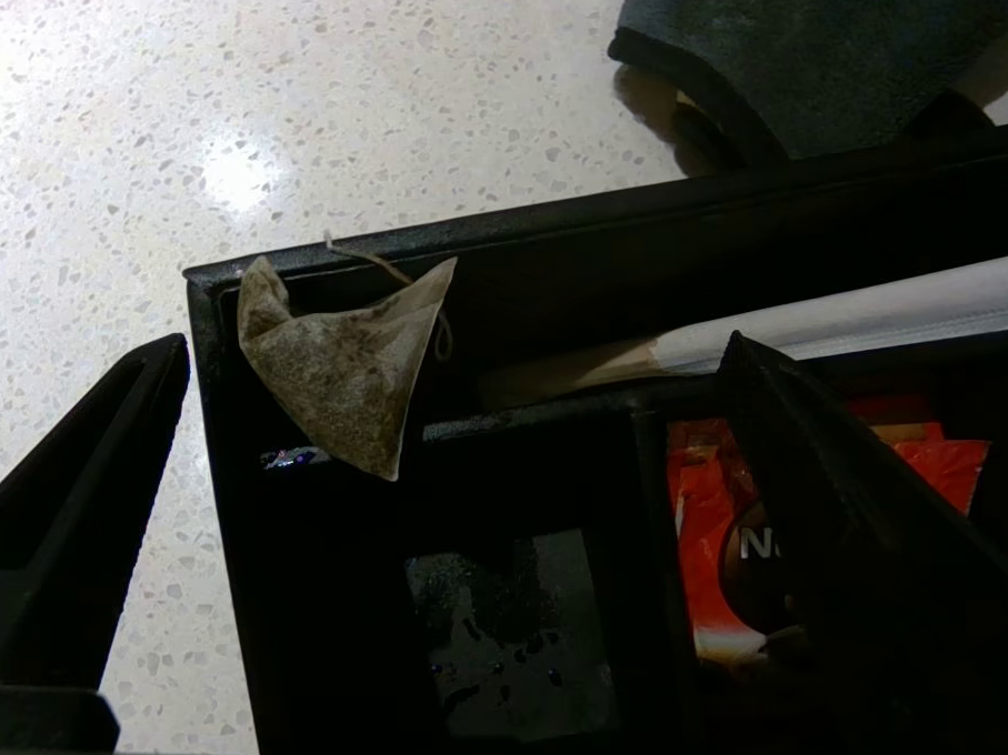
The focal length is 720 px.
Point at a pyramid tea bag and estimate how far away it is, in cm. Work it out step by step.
Location: (341, 366)
Endpoints: (240, 347), (427, 370)
Size in the image = √((427 - 240)² + (370 - 347)²) = 188 px
Physical size ≈ 3.3 cm
Depth = focal length × physical size / size in the image = 720 × 3.3 / 188 = 12.6 cm
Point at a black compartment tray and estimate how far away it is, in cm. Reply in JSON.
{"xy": [575, 234], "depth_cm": 13.4}
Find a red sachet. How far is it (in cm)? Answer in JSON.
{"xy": [708, 506], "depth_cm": 15.3}
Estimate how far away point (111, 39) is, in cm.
26.2
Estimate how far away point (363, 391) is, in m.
0.122
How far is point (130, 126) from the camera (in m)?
0.252
